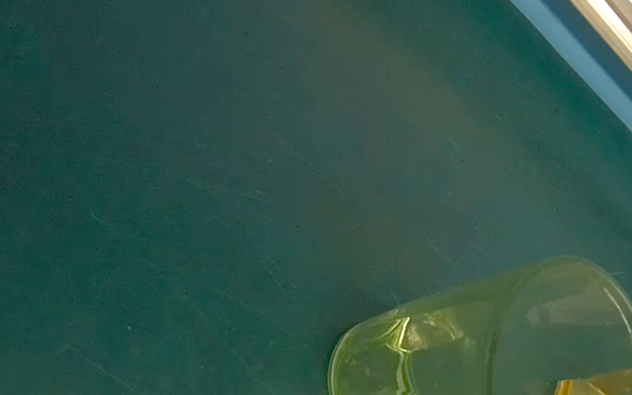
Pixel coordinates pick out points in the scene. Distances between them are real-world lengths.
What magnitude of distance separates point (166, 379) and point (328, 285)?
3.45 inches

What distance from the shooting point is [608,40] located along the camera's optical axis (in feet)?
0.99

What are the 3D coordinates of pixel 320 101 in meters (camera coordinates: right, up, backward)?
(0.005, 0.050, -0.278)

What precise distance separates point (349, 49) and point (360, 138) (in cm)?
5.3

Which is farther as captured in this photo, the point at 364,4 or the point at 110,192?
the point at 364,4

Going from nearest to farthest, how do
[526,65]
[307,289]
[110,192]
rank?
[110,192] → [307,289] → [526,65]

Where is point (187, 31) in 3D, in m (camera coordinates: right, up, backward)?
(-0.061, 0.077, -0.259)

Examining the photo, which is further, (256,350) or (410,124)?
(410,124)

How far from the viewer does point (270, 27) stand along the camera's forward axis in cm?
27.7

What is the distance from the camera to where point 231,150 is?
253 millimetres

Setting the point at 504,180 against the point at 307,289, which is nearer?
the point at 307,289

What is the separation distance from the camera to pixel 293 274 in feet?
0.82

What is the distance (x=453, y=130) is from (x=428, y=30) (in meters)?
0.07

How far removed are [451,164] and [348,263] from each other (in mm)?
101

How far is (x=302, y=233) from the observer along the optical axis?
0.26m

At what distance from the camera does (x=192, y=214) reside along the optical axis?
23.9cm

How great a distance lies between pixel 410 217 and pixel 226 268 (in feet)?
0.37

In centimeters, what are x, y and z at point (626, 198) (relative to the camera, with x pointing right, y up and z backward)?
(27.4, -0.1, -37.2)

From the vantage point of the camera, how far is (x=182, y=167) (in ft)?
0.80

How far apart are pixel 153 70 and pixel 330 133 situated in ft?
0.30

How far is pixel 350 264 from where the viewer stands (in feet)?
0.86

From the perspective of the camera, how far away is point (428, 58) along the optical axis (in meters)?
0.32

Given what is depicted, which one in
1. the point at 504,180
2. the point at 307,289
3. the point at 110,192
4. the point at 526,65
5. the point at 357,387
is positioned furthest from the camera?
the point at 526,65
